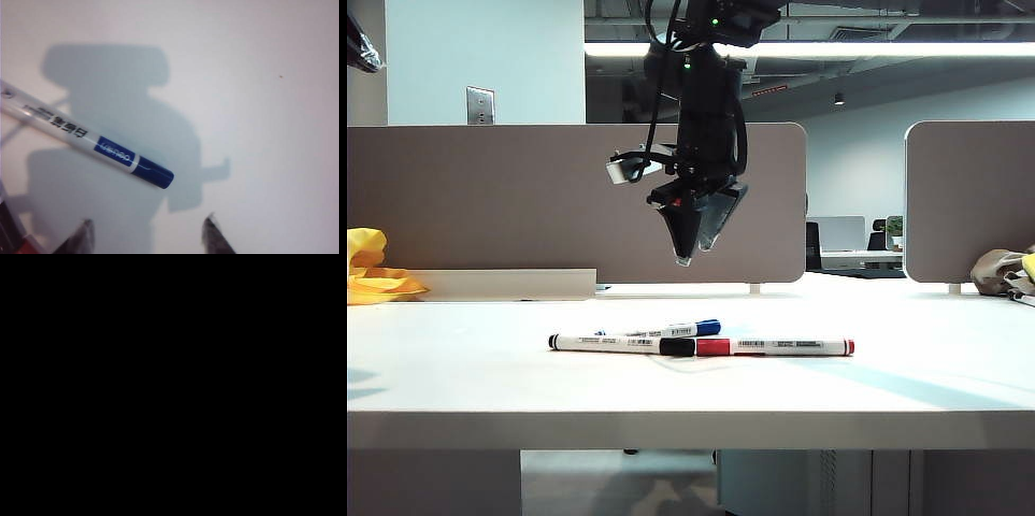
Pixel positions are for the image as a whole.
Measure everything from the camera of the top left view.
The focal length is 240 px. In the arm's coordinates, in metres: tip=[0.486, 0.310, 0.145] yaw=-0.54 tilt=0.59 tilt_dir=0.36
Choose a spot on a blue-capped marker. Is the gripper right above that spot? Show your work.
Blue-capped marker: pixel (90, 138)
Where the gripper would land: (117, 168)
Error right in the picture ≈ -0.018 m
Error up in the picture ≈ 0.022 m
Picture right, in the arm's axes = (cos(yaw), sin(yaw)) = (cos(-0.54), sin(-0.54)) = (0.858, -0.514)
Picture up, in the arm's axes = (-sin(yaw), cos(yaw)) = (0.514, 0.858)
Move = error right · picture right + error up · picture up = -0.018 · (0.858, -0.514) + 0.022 · (0.514, 0.858) = (-0.004, 0.028) m
New position = tip + move = (0.486, 0.310) + (-0.004, 0.028) = (0.482, 0.338) m
Length of the move = √((-0.004)² + 0.028²) = 0.028 m
Lined up (within 0.02 m)? 0.028 ≥ 0.02, so no
